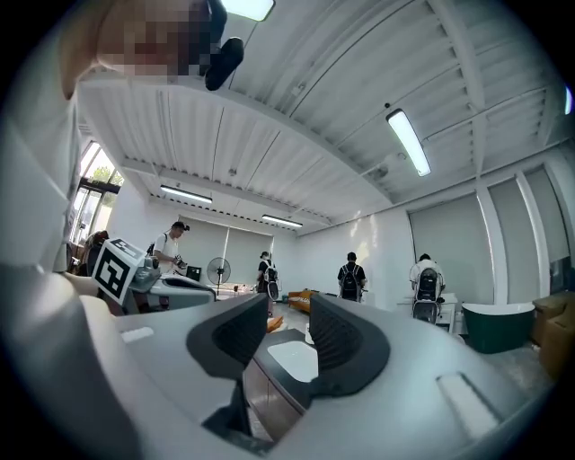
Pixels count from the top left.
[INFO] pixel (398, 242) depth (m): 2.36
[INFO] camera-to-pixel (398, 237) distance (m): 2.37
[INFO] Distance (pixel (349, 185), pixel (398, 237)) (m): 1.52
